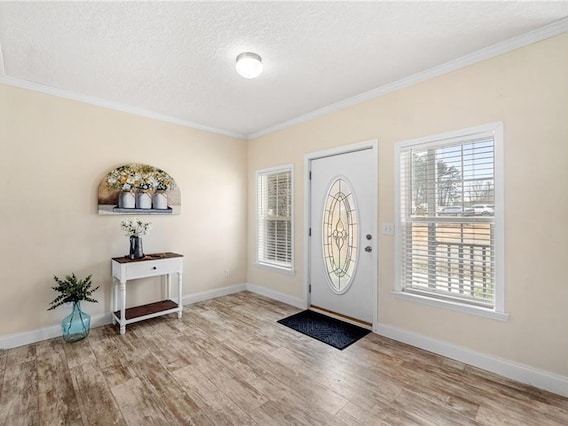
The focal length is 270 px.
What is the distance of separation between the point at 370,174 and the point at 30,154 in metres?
3.67

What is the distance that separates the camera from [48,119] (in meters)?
2.85

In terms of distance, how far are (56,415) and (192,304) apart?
2.19m

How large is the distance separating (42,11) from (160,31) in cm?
76

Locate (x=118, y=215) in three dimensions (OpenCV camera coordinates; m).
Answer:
(-2.08, 0.03, 3.34)

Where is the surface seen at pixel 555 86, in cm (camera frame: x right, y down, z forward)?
(204, -95, 216)

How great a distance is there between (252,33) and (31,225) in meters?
2.91

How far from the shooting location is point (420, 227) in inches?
111

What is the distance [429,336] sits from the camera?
271 centimetres

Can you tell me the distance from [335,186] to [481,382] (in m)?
2.33

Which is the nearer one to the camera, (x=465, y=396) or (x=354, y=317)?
(x=465, y=396)

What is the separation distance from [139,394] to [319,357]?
1527 millimetres

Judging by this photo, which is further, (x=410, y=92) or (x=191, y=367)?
(x=410, y=92)

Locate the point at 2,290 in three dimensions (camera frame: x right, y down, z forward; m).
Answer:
(-2.80, 0.77, 2.59)

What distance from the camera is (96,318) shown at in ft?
10.3

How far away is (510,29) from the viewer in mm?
2161

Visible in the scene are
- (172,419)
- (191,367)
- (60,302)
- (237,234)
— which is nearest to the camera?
(172,419)

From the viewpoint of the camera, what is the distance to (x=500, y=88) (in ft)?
7.79

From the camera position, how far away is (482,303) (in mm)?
2467

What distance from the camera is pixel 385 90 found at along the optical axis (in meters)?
3.02

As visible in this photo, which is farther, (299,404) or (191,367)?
(191,367)

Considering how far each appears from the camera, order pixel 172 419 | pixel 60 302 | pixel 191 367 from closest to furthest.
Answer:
pixel 172 419, pixel 191 367, pixel 60 302

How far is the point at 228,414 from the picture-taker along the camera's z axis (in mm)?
1834
